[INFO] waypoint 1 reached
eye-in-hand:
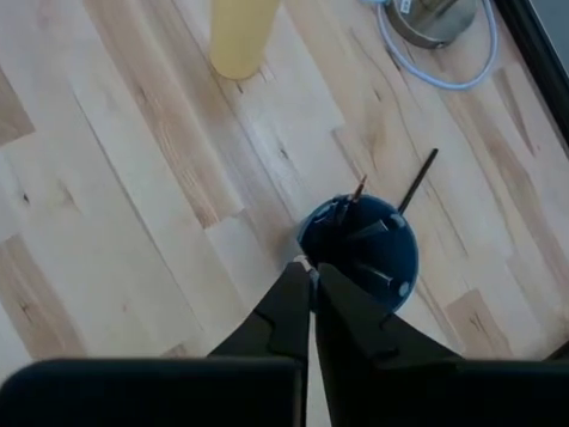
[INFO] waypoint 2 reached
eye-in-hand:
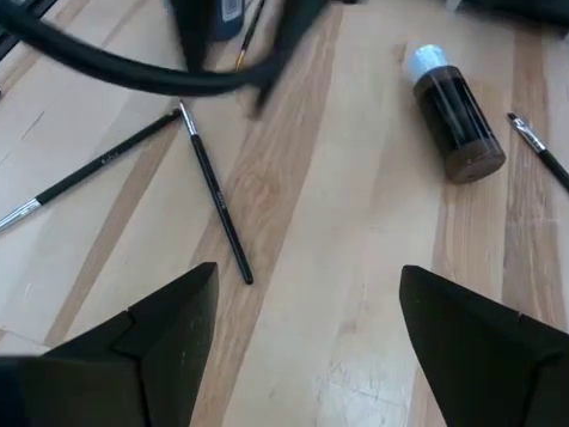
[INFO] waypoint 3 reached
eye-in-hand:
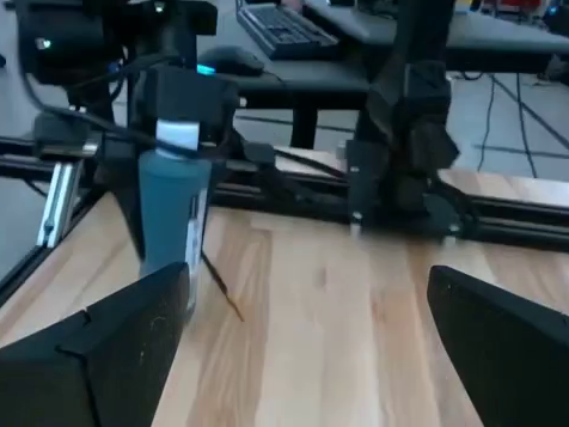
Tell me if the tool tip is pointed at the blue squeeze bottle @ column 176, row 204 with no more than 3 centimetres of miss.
No
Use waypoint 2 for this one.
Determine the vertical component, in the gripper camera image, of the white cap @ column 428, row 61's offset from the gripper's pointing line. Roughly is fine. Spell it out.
Six centimetres up
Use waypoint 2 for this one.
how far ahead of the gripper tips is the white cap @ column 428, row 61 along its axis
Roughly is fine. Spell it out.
Nineteen centimetres
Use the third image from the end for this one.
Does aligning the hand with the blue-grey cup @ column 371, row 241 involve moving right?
Yes
